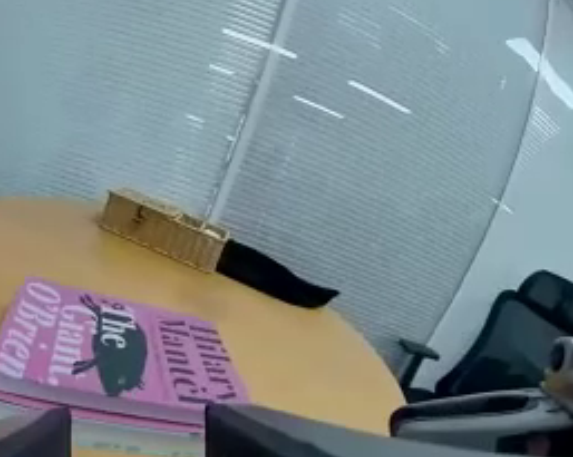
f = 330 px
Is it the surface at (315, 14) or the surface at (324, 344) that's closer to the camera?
The surface at (324, 344).

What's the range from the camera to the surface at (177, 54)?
95.8 centimetres.

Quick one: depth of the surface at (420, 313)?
145.3 centimetres.

